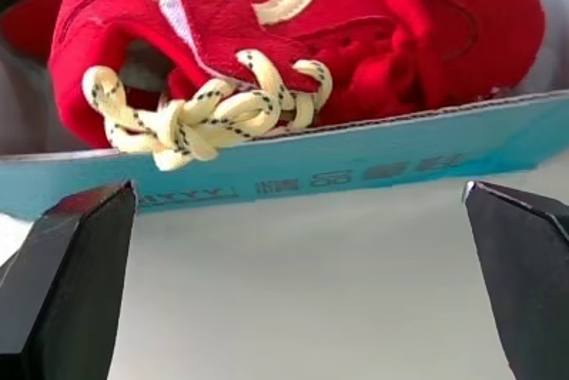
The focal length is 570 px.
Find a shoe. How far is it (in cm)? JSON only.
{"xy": [273, 43], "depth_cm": 15.9}
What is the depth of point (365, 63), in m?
0.163
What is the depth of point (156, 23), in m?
0.161
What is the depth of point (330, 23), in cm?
16.3
